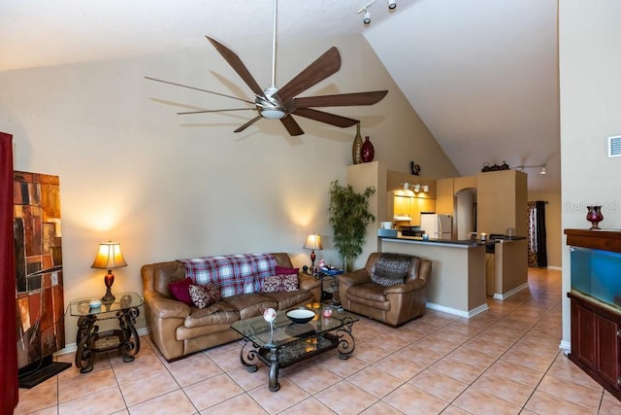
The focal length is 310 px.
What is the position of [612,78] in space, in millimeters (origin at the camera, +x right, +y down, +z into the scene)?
(2960, -1264, 2992)

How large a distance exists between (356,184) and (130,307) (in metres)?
4.09

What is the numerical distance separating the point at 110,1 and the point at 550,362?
528 cm

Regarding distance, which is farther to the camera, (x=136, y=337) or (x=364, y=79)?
(x=364, y=79)

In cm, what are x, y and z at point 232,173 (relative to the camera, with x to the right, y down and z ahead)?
(-115, -50, 449)

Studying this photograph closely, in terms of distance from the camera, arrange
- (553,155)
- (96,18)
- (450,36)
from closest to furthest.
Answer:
(96,18) → (450,36) → (553,155)

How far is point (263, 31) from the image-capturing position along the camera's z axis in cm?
418

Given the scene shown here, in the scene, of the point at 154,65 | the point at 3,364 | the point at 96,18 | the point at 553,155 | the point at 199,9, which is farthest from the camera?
the point at 553,155

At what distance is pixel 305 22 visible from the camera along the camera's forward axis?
4.42 m

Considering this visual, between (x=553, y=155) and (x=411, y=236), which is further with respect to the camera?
(x=553, y=155)

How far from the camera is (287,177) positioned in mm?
5156

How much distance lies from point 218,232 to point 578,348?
4284mm

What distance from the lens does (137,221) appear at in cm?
373

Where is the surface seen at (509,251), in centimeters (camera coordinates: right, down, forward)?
(370, 81, 568)

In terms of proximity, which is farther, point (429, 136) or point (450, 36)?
point (429, 136)

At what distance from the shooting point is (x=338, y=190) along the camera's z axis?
5574 millimetres

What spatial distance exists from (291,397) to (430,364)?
56.3 inches

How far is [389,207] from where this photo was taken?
6.08m

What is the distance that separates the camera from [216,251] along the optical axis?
14.3 feet

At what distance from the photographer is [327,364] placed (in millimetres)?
2975

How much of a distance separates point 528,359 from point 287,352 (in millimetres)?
2457

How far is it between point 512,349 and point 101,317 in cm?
433

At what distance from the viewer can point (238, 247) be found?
457 centimetres
